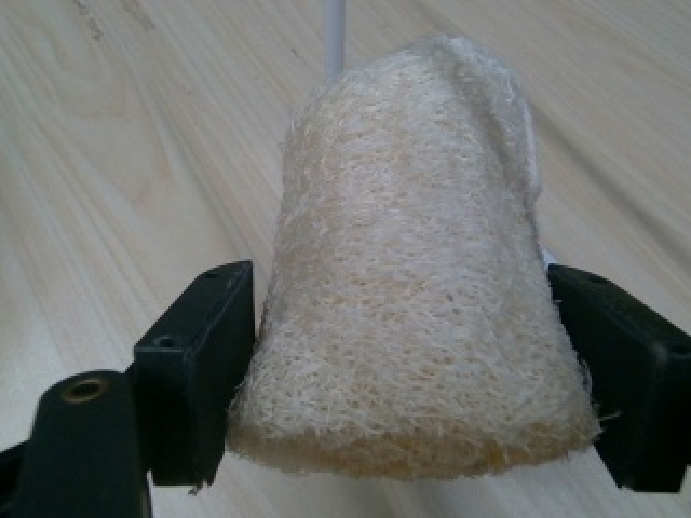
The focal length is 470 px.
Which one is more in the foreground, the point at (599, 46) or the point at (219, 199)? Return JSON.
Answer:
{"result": "point at (219, 199)"}
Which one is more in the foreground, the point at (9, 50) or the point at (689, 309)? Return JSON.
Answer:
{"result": "point at (689, 309)"}
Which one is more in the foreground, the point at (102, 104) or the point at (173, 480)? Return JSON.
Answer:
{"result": "point at (173, 480)"}
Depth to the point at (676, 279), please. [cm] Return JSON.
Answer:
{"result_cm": 19.6}
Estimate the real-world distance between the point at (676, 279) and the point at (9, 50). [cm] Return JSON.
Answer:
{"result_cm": 34.1}
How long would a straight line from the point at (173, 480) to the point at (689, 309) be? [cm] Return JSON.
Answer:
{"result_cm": 20.6}
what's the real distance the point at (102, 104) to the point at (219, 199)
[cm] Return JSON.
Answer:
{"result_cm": 8.4}
